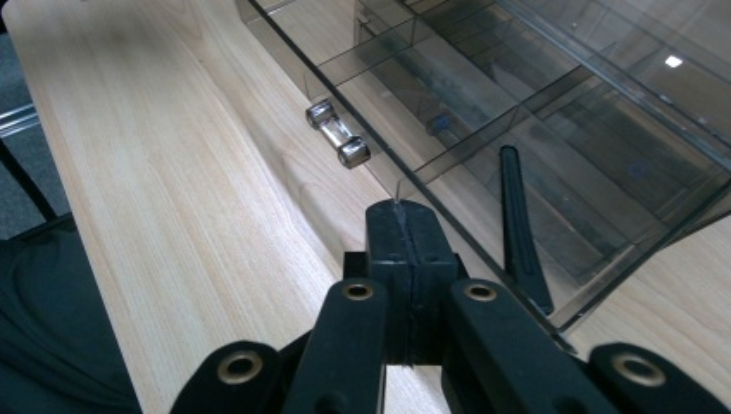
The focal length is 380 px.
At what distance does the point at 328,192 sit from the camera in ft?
0.782

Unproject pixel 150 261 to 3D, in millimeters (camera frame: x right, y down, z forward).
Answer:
(-122, 31, 212)

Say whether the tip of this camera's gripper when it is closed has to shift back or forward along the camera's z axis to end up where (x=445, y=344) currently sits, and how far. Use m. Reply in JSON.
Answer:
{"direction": "back", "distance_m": 0.036}

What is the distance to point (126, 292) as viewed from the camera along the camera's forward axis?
20.3cm

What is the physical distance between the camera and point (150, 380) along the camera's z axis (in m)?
0.183

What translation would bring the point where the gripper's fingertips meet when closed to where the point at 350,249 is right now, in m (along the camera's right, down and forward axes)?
(-0.017, 0.018, 0.107)

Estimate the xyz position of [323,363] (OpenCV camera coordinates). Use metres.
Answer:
(-0.006, 0.023, 0.054)

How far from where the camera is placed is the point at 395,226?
0.095 meters

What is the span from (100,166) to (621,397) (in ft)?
0.942

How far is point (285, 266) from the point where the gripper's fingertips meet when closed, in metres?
0.118

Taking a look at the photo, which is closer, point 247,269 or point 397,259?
point 397,259

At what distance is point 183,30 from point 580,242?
33.9 cm

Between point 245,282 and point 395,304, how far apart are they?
14.9 cm

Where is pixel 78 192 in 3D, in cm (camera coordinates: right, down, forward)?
(-17.9, -0.9, 23.3)

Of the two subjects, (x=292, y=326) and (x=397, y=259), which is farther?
(x=292, y=326)

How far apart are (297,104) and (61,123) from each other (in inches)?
6.47

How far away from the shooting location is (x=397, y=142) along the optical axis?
26.0cm

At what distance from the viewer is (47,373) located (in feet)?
0.748

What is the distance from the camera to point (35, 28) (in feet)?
1.008

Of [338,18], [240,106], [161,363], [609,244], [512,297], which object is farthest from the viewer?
[338,18]

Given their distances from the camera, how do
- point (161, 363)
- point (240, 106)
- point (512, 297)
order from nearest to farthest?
point (512, 297), point (161, 363), point (240, 106)

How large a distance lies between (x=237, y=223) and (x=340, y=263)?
6.8 cm

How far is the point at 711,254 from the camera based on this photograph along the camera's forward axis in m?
0.225

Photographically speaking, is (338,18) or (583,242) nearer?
(583,242)

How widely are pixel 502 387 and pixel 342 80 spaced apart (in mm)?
269

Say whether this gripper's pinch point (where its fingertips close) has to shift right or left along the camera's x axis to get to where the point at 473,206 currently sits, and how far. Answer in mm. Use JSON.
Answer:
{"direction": "right", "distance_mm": 60}

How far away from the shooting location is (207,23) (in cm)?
31.7
